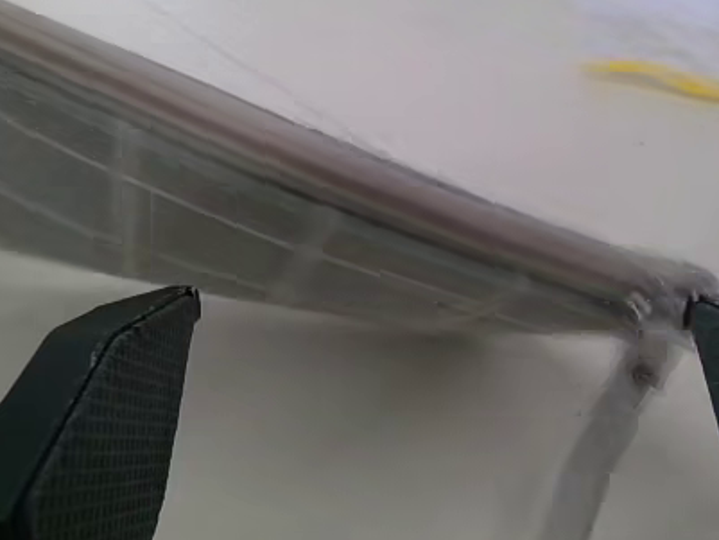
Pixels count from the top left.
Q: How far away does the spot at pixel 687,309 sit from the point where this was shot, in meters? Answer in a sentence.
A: Seen from the camera, the spot at pixel 687,309 lies at a depth of 0.104 meters.
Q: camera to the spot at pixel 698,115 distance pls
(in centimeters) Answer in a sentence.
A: Relative to the camera, the spot at pixel 698,115 sits at a depth of 42.4 centimeters.
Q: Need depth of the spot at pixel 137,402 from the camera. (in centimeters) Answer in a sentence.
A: The spot at pixel 137,402 appears at a camera distance of 7.9 centimeters.
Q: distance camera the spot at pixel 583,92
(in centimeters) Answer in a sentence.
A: The camera sees the spot at pixel 583,92 at a depth of 43.3 centimeters.
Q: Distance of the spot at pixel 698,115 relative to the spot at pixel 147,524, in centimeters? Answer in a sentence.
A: The vector from the spot at pixel 147,524 to the spot at pixel 698,115 has a length of 43.1 centimeters.
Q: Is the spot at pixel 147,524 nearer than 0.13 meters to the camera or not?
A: Yes.
